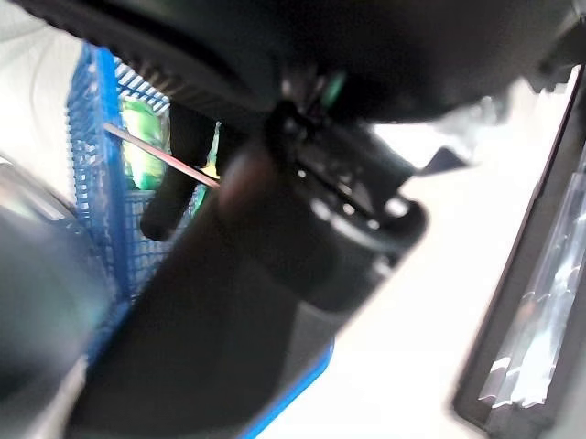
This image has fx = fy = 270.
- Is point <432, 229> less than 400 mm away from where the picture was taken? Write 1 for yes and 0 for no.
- 0
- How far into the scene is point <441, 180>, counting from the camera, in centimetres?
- 82.6 cm.
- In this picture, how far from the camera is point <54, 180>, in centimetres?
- 45.0 cm.
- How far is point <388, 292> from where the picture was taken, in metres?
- 0.739 m.
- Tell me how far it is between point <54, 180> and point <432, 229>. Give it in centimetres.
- 88.5 cm.
